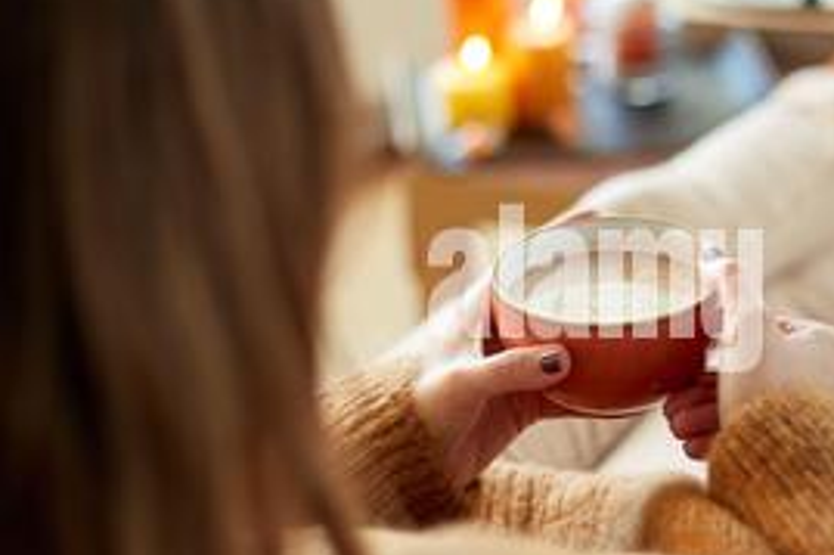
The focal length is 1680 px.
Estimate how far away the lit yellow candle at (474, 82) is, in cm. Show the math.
Endpoints: (474, 35), (474, 125)
Actual size ≈ 8.5 cm
Size in pixels = 125 − 35 = 90 px
Distance from the camera = focal length × actual size / size in pixels = 1680 × 8.5 / 90 = 158.7 cm
